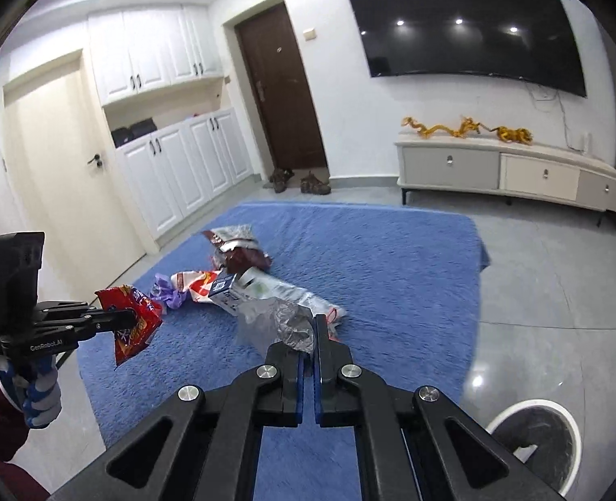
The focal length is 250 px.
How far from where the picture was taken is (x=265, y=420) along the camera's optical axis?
0.066 metres

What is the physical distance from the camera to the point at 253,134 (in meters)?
2.487

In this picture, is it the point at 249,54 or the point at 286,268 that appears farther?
the point at 249,54

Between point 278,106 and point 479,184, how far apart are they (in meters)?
2.127

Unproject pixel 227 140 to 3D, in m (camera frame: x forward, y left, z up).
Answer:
(2.372, 0.841, 1.161)

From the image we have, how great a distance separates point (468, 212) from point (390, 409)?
1.502 metres

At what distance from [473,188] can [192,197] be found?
2211mm

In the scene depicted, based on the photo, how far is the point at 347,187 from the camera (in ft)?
6.256

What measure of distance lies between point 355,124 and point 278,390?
1806 millimetres

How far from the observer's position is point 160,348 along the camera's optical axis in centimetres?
28.3

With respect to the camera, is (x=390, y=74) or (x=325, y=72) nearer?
(x=390, y=74)

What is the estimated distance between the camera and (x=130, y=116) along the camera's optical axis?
1538 mm

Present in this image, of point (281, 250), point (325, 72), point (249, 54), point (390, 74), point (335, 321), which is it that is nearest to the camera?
point (335, 321)

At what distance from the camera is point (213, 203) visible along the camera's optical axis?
2321 millimetres

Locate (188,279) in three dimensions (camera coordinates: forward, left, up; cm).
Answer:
(35.9, 18.7, -4.4)

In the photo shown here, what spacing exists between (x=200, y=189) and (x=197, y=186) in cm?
5.5

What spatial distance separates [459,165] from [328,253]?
1217mm

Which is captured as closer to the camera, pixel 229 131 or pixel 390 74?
pixel 390 74

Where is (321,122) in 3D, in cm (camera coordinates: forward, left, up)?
(169.4, -10.1, 95.6)

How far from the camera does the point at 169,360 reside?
263mm

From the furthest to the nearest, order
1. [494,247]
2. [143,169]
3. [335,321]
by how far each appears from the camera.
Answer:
[143,169] > [494,247] > [335,321]

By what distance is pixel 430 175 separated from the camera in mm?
1274

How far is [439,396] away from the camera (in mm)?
61
